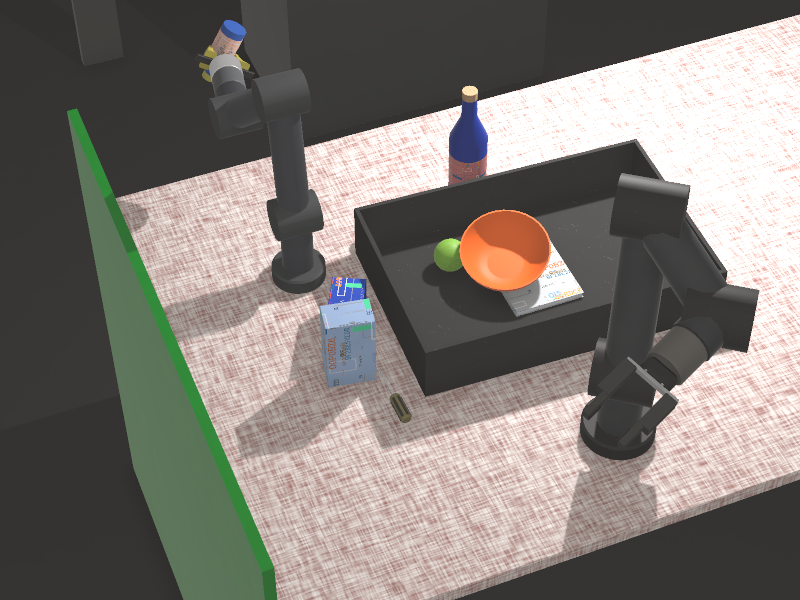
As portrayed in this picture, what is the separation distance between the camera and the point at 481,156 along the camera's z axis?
3.403 m

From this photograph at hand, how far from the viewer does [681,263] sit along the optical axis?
108.68 inches

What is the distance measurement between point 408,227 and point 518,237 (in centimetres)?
22.0

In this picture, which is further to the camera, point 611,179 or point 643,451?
point 611,179

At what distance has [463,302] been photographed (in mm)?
3345

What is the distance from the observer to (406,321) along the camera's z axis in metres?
3.176

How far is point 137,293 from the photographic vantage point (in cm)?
312.3

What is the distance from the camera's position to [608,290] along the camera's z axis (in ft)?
11.042

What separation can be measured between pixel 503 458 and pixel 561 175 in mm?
679

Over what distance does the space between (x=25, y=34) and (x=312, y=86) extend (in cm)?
105.0

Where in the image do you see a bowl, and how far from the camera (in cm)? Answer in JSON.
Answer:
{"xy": [505, 250], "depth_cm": 339.3}

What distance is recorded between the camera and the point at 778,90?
12.421ft

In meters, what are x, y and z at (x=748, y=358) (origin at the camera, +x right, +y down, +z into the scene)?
(0.651, 0.109, 3.246)

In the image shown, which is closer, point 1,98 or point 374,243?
point 374,243

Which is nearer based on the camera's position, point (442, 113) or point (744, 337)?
point (744, 337)

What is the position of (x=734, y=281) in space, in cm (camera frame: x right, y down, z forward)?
(65.2, -3.6, 338.5)

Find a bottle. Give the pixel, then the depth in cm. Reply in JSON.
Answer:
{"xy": [467, 142], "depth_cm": 337.2}

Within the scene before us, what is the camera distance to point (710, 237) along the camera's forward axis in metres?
3.470

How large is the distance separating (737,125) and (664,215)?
3.370ft
